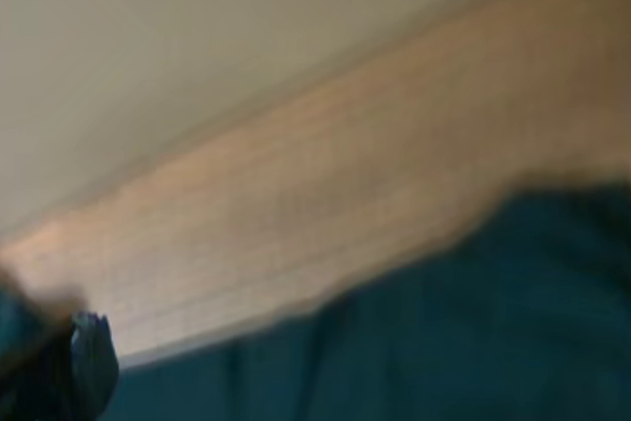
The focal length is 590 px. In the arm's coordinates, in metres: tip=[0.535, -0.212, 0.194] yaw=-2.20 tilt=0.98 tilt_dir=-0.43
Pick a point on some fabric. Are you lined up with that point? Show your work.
Fabric: pixel (477, 357)
Where the gripper would land, going straight down: (505, 418)
Gap right in the picture: about -0.010 m
Gap up in the picture: about 0.026 m
Picture right, in the arm's axes = (cos(yaw), sin(yaw)) = (cos(-2.20), sin(-2.20)) = (-0.589, -0.808)
Picture up, in the arm's axes = (-sin(yaw), cos(yaw)) = (0.808, -0.589)
Move = gap right * picture right + gap up * picture up = -0.010 * (-0.589, -0.808) + 0.026 * (0.808, -0.589) = (0.027, -0.007) m
New position = tip + move = (0.535, -0.212) + (0.027, -0.007) = (0.562, -0.219) m
Length of the move = sqrt(0.027^2 + (-0.007)^2) = 0.028 m
Lined up (within 0.02 m)? 0.028 >= 0.02, so no
